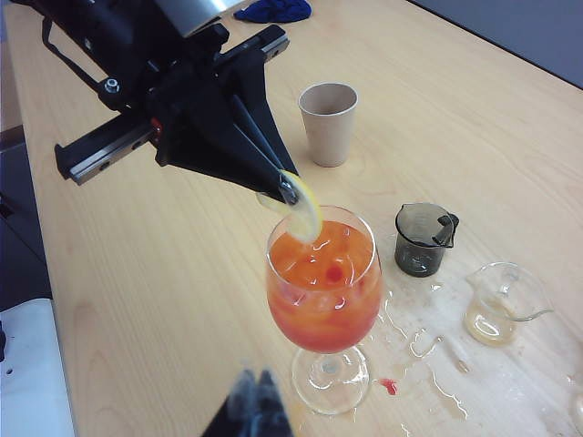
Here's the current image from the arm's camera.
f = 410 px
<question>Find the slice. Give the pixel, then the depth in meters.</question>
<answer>(305,212), 0.243 m</answer>
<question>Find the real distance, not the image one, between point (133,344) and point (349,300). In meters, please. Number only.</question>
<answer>0.292</answer>
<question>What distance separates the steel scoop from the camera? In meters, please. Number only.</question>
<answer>not in view</answer>
